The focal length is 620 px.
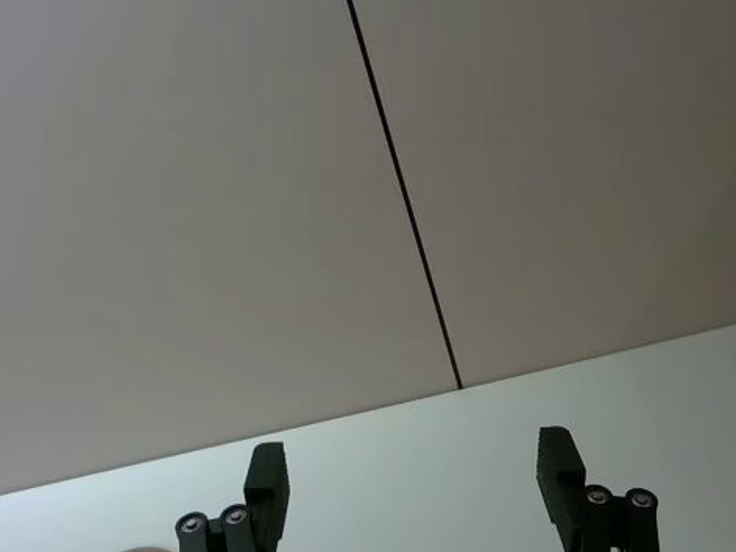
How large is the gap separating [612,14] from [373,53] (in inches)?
7.04

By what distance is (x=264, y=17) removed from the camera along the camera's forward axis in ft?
1.502

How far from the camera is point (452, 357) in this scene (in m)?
0.577

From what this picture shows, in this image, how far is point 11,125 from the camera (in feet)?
1.647

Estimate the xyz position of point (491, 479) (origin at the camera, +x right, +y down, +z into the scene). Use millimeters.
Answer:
(97, 159, 477)

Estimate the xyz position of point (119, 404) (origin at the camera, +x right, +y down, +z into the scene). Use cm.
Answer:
(-24.4, 12.7, 61.5)

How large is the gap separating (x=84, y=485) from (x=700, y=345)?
615 mm

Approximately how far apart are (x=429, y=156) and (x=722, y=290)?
29.2cm

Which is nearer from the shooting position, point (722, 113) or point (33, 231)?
point (722, 113)

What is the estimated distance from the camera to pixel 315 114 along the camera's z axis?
48.7cm

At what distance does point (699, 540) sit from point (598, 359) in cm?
20.5

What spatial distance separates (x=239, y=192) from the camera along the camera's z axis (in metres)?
0.517

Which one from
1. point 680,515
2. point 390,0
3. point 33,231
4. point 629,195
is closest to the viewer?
point 680,515

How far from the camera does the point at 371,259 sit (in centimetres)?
53.7

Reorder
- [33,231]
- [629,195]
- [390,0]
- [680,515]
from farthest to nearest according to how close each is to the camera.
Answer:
[33,231]
[629,195]
[390,0]
[680,515]

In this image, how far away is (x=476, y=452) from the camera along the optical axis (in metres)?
0.507

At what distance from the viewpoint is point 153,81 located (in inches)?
18.96

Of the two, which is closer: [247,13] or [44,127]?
[247,13]

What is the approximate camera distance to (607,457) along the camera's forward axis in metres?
0.461

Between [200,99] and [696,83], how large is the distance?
38.5 centimetres

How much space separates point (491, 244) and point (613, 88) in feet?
0.514

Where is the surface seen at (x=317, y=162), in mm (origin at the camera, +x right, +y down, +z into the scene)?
(-41, -92, 502)
